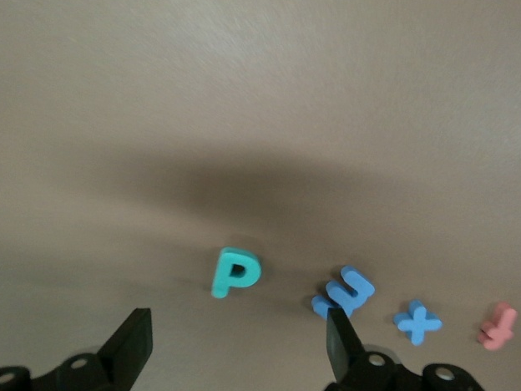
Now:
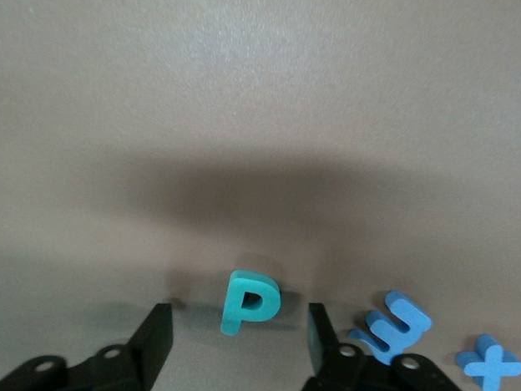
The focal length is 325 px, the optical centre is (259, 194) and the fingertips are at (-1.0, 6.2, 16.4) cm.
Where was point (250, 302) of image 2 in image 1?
[236, 271]
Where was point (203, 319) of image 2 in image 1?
[196, 284]
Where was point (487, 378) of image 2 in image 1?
[414, 332]
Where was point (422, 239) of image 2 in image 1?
[370, 225]
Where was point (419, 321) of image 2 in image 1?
[365, 288]
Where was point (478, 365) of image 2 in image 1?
[408, 322]
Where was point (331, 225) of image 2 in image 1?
[301, 213]
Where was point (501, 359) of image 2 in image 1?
[425, 317]
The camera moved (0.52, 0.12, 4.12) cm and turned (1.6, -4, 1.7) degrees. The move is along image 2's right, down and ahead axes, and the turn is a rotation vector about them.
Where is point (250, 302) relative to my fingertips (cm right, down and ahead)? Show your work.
Match in image 1: (236, 271)
Lens distortion: small
Without the rotation = (236, 271) rotated by (-1.6, 4, -1.7) degrees = (261, 281)
Shift in y = 281 - 302 = -21 px
Pixels from centre = 281 - 194 = 87 px
Depth = (focal length * move down - pixels from centre * move ahead) / shift = (325 * 0.12 - 87 * 4.12) / (-21) = (39 - 358.44) / (-21) = -319.44 / (-21) = 15.2 cm
Right of the camera = (x - centre x) * depth / focal length = (250 - 259) * 15.2 / 325 = -0.4 cm
Down from the camera = (y - centre y) * depth / focal length = (302 - 194) * 15.2 / 325 = 5.1 cm
From the fingertips = (right, down, depth) - fingertips = (-0.4, 5.1, 15.2) - (-1.0, 6.2, 16.4) = (0.6, -1.1, -1.2) cm
Is that point where the fingertips would close? maybe
